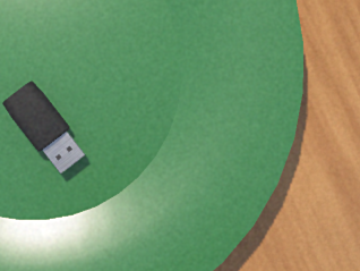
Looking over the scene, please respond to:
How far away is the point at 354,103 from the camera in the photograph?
246mm

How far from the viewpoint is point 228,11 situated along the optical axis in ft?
0.75

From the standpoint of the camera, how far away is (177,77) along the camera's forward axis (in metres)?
0.23

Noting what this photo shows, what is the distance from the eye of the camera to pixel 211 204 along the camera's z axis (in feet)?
0.75

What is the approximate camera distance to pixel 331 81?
0.24 metres

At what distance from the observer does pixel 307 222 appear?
0.24 meters
